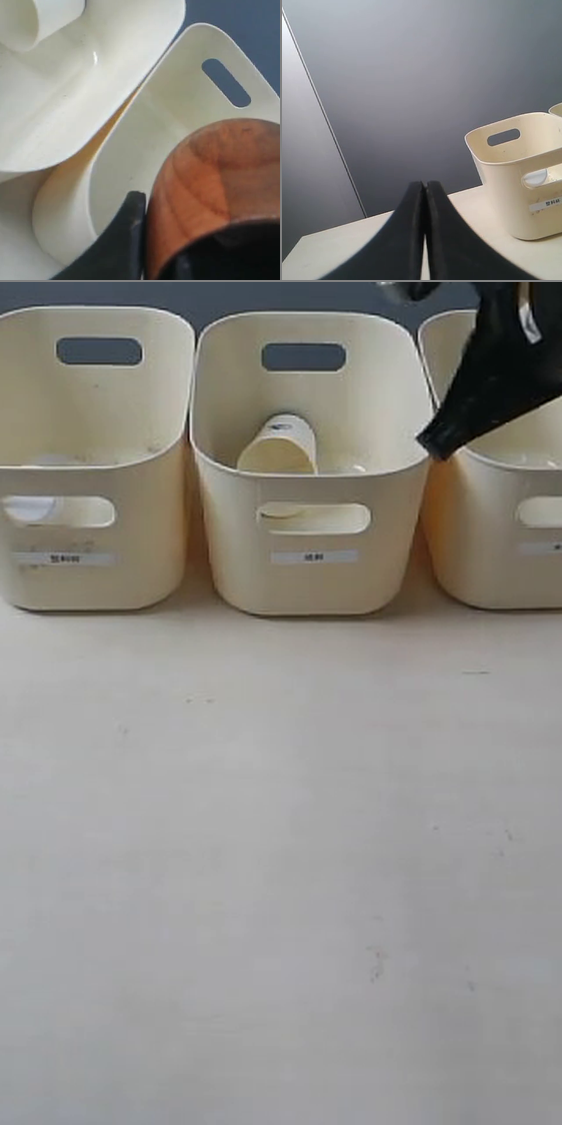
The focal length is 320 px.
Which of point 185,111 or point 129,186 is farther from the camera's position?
point 185,111

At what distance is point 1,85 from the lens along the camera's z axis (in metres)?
0.320

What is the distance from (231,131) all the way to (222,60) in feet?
0.868

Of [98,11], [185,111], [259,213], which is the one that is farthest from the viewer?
[185,111]

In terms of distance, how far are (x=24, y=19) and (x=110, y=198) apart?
7.79 inches

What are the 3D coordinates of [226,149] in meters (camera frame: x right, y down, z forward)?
(0.026, 0.003, 0.094)

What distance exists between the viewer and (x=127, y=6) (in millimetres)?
339

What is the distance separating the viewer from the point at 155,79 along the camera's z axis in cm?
38.5

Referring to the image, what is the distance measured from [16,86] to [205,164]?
28.3 cm

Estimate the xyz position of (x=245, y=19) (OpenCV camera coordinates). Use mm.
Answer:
(215, -245, 634)

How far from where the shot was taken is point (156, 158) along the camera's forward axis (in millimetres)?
405

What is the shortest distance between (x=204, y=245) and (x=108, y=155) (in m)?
0.293

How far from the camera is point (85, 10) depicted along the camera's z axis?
0.365 metres

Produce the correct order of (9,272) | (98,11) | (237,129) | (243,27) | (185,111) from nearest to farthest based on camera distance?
(237,129)
(9,272)
(98,11)
(185,111)
(243,27)

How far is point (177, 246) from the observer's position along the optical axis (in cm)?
7.8

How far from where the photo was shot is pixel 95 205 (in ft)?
1.124

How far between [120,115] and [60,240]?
10.0 cm

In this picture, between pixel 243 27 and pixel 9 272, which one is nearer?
pixel 9 272

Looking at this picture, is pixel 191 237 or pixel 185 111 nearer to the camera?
pixel 191 237

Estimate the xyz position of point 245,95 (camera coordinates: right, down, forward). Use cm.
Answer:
(13.1, -5.6, 38.8)

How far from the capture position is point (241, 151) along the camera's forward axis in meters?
0.092

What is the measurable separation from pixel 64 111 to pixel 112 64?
3.10 inches

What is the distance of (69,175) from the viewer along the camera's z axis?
232 mm
